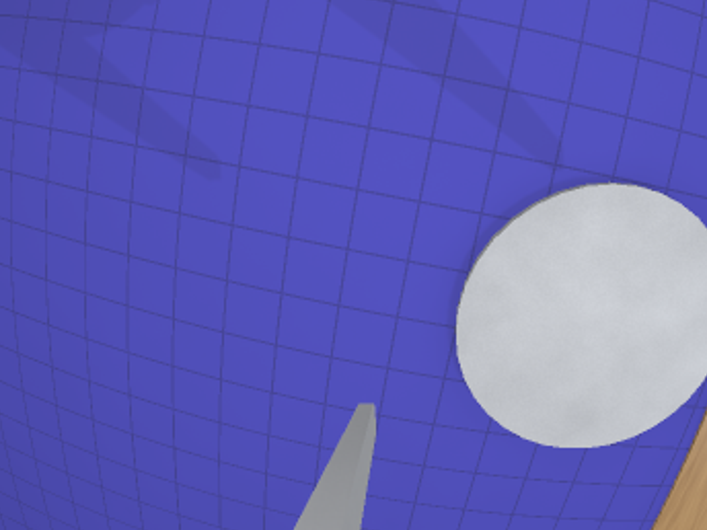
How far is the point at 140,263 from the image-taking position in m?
0.205

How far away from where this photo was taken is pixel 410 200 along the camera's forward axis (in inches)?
7.18

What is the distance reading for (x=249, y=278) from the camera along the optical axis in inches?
7.84

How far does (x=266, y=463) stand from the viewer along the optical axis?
0.224 m

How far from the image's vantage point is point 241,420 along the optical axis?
0.219m

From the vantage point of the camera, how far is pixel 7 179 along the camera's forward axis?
20.5cm
